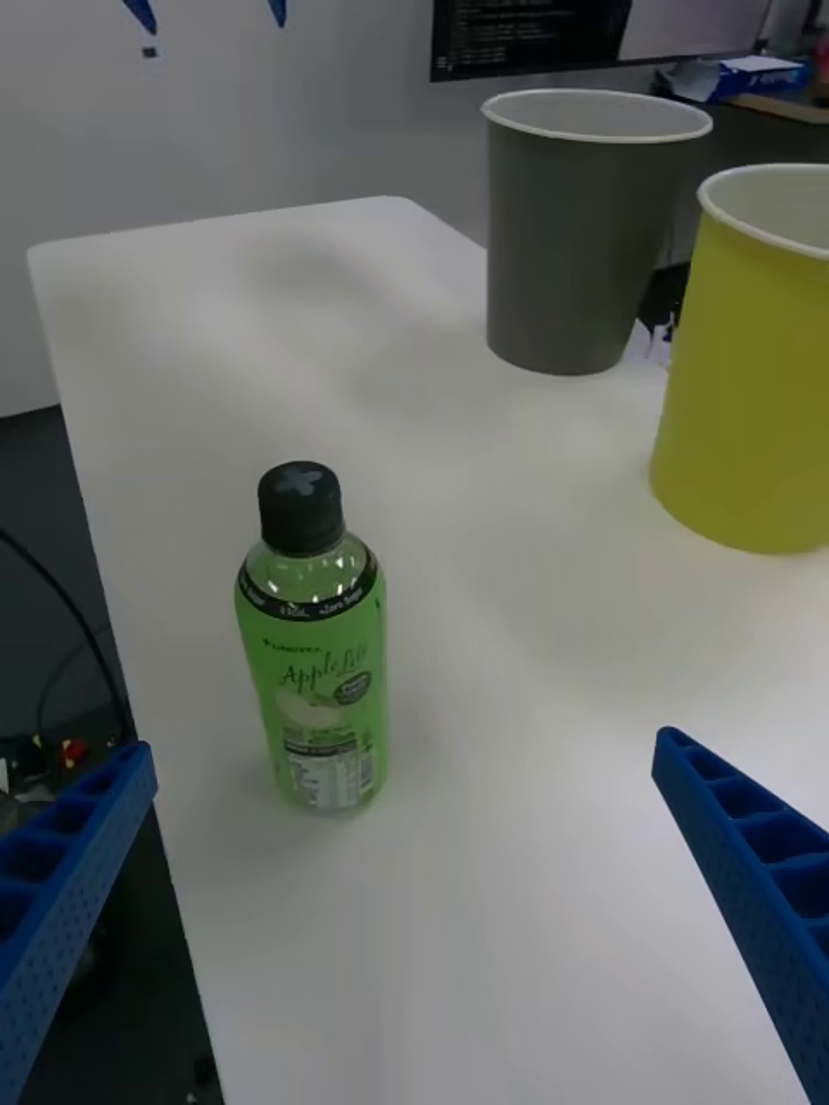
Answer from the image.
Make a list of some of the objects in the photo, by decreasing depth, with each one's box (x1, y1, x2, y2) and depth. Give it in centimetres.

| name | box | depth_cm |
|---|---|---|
| blue box | [663, 57, 812, 104] | 189.6 |
| black monitor | [432, 0, 769, 81] | 153.6 |
| gray bucket | [482, 90, 712, 375] | 57.7 |
| yellow bucket | [649, 164, 829, 554] | 47.9 |
| green bottle | [235, 461, 387, 811] | 25.7 |

